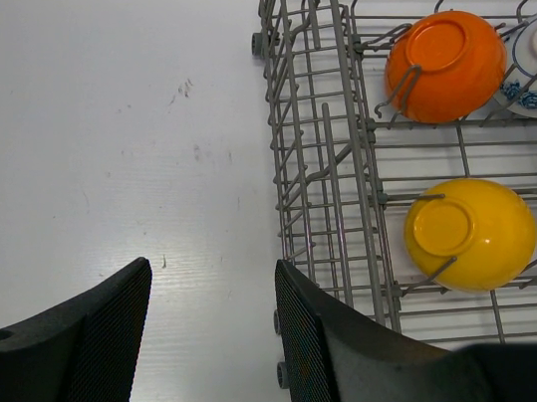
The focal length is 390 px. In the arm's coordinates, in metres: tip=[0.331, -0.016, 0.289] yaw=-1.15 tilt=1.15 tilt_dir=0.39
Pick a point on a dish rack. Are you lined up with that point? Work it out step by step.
Dish rack: at (331, 76)
Spot straight below the gripper: (205, 306)
Gap right in the picture ≈ 0.150 m
Gap up in the picture ≈ 0.282 m
Picture right, in the arm's axes = (cos(yaw), sin(yaw)) = (cos(-1.15), sin(-1.15)) = (0.408, -0.913)
Picture up, in the arm's axes = (-sin(yaw), cos(yaw)) = (0.913, 0.408)
Move = gap right × picture right + gap up × picture up = 0.150 × (0.408, -0.913) + 0.282 × (0.913, 0.408) = (0.319, -0.022) m
New position = tip + move = (0.331, -0.016) + (0.319, -0.022) = (0.650, -0.038) m
Length of the move = √(0.319² + (-0.022)²) = 0.320 m
Lined up (within 0.02 m)? 0.320 ≥ 0.02, so no
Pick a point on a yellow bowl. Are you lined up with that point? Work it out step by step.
Yellow bowl: at (481, 225)
Spot straight below the gripper: (205, 306)
Gap right in the picture ≈ 0.231 m
Gap up in the picture ≈ 0.063 m
Picture right, in the arm's axes = (cos(yaw), sin(yaw)) = (cos(-1.15), sin(-1.15)) = (0.408, -0.913)
Picture up, in the arm's axes = (-sin(yaw), cos(yaw)) = (0.913, 0.408)
Move = gap right × picture right + gap up × picture up = 0.231 × (0.408, -0.913) + 0.063 × (0.913, 0.408) = (0.152, -0.185) m
New position = tip + move = (0.331, -0.016) + (0.152, -0.185) = (0.483, -0.201) m
Length of the move = √(0.152² + (-0.185)²) = 0.239 m
Lined up (within 0.02 m)? 0.239 ≥ 0.02, so no
